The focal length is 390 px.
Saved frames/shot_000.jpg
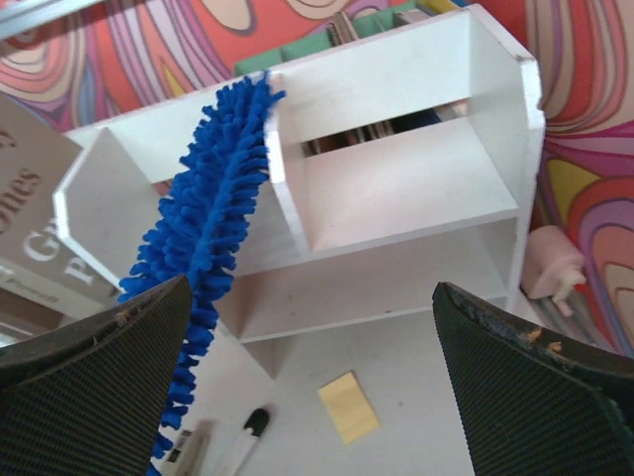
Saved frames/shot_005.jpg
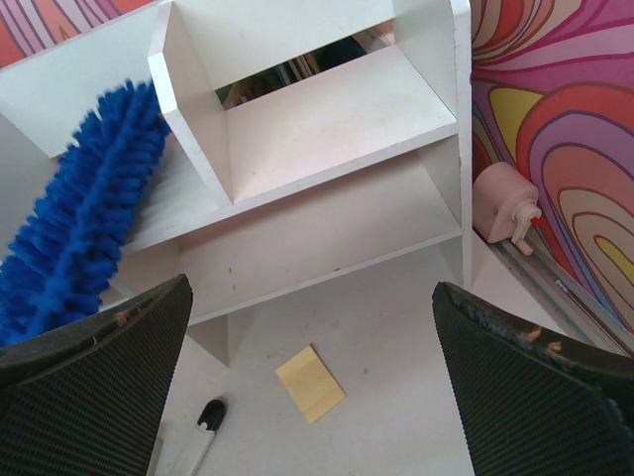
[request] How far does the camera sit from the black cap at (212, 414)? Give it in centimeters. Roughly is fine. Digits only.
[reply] 46
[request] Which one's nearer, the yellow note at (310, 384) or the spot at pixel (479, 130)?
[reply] yellow note at (310, 384)
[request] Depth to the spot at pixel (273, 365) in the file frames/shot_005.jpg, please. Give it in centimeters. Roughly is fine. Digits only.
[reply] 49
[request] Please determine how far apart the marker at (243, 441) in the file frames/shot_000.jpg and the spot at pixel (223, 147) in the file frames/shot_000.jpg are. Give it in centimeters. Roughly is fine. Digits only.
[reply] 38
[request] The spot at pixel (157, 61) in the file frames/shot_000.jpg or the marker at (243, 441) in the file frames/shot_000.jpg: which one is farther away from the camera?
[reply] spot at pixel (157, 61) in the file frames/shot_000.jpg
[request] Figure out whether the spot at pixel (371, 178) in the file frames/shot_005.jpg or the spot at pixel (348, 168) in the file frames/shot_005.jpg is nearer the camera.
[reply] spot at pixel (348, 168) in the file frames/shot_005.jpg
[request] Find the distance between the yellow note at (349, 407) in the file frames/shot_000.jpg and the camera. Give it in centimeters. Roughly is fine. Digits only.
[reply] 50
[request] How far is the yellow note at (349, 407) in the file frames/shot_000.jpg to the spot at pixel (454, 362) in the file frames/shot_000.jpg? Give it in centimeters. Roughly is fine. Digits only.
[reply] 41
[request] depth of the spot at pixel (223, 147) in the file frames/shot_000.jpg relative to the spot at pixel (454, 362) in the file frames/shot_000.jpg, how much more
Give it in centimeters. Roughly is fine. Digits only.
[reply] 17
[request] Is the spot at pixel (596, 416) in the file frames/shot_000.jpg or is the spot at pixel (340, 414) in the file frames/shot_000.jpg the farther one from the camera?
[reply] spot at pixel (340, 414) in the file frames/shot_000.jpg
